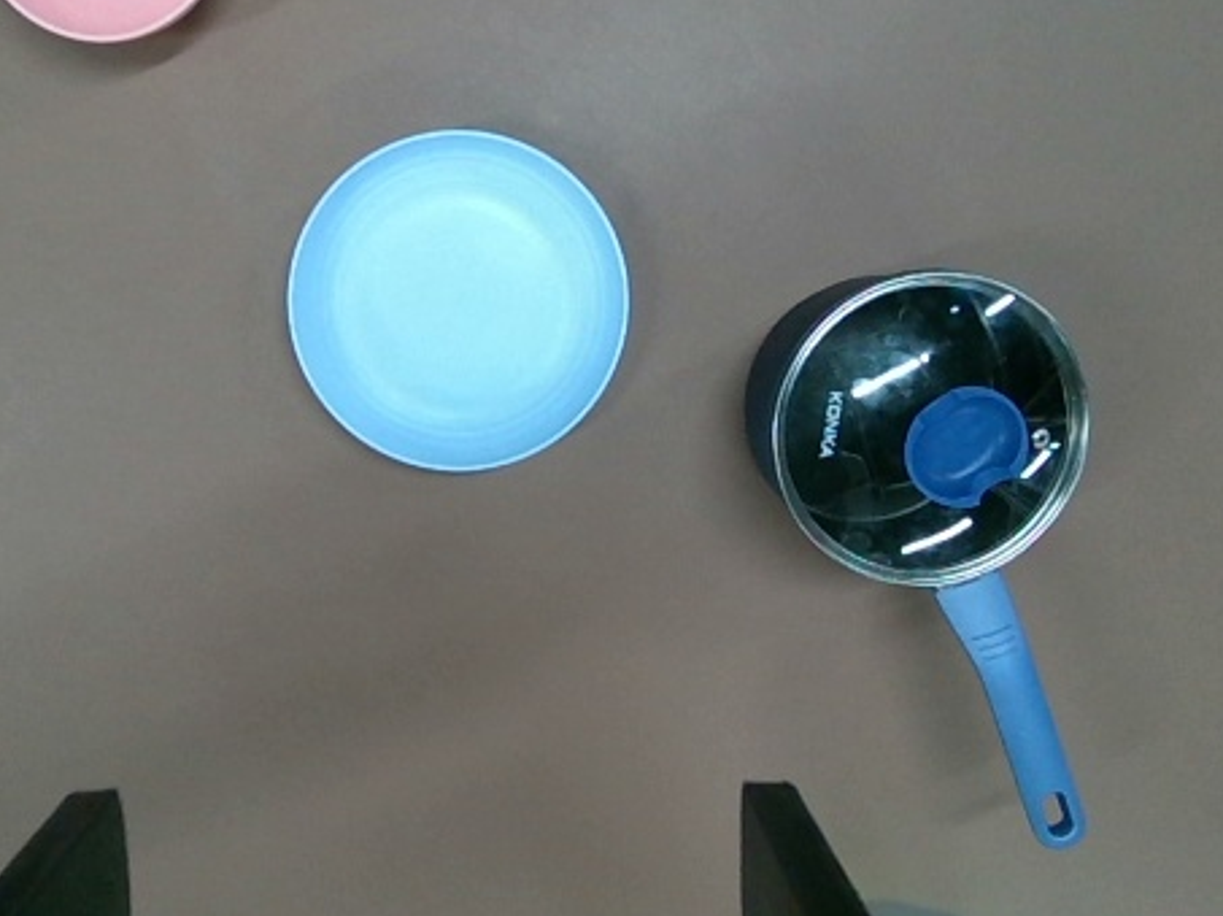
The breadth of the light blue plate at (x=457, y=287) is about 198 millimeters.
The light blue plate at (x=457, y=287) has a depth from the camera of 630 millimeters.
